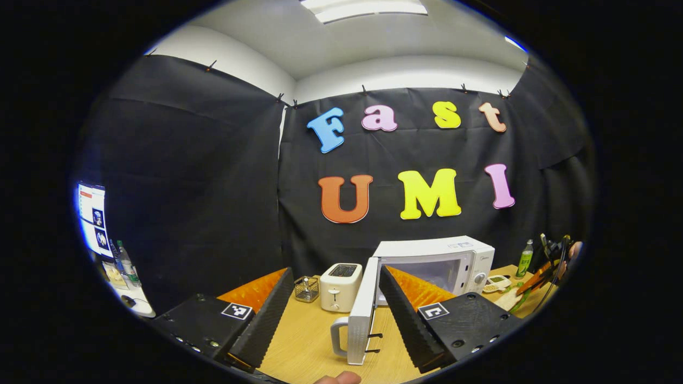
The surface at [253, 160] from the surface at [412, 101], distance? They're about 107.2 centimeters apart.
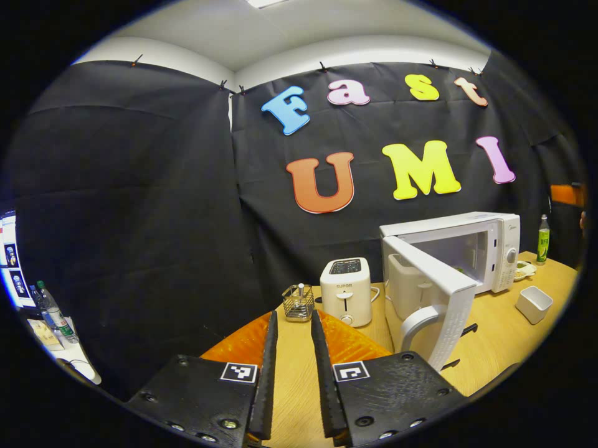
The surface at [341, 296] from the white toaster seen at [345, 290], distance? They're about 1.6 centimeters apart.
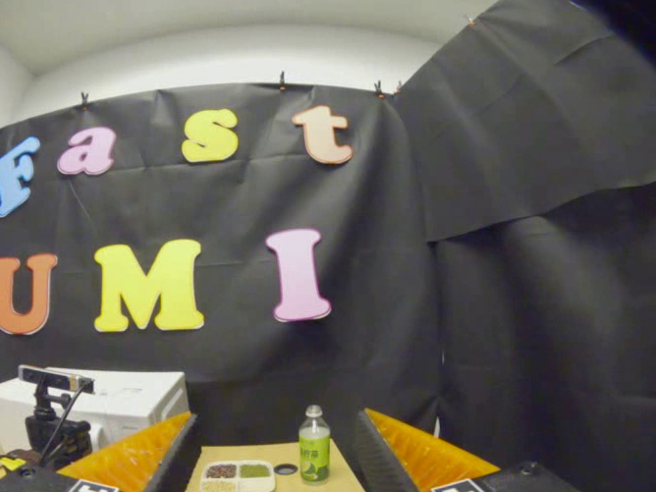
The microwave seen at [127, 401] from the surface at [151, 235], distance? They're about 61.1 centimeters apart.
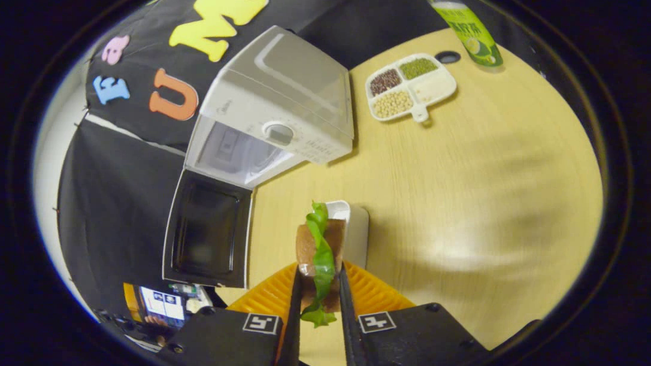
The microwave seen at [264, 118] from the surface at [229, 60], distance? They're about 51.9 centimeters apart.
